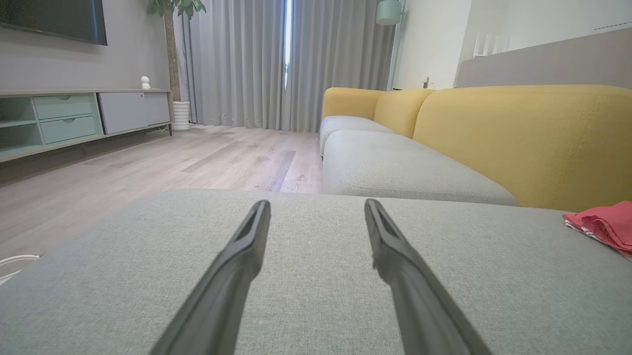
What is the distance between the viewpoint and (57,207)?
1.079 m

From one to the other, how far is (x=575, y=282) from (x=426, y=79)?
2.329 meters

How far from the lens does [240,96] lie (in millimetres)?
3595

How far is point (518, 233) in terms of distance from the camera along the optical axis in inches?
14.84

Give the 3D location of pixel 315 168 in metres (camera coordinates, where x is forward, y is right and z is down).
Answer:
(1.960, -0.005, -0.154)

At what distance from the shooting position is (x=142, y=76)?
8.508 feet

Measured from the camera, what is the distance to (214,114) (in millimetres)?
3668

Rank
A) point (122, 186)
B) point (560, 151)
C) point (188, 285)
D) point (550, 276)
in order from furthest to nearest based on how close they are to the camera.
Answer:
1. point (122, 186)
2. point (560, 151)
3. point (550, 276)
4. point (188, 285)

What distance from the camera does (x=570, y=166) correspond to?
2.034 feet

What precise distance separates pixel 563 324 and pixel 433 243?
0.493 ft

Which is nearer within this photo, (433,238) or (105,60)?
(433,238)

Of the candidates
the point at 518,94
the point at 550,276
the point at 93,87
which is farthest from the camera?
the point at 93,87

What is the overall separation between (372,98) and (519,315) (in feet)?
9.054

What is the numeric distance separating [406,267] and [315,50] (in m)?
3.835

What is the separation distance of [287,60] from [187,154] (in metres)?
2.174

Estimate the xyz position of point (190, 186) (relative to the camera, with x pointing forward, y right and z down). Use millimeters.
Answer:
(1421, -744, -10)

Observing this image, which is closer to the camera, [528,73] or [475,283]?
[475,283]

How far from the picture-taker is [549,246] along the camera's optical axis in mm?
349

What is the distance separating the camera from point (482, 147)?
0.945 meters

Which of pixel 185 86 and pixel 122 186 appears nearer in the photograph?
pixel 122 186

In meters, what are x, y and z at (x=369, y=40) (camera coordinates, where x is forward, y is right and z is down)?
(3.312, 0.740, -2.052)

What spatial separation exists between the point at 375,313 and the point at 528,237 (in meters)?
0.314

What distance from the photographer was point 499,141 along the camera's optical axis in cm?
85.6
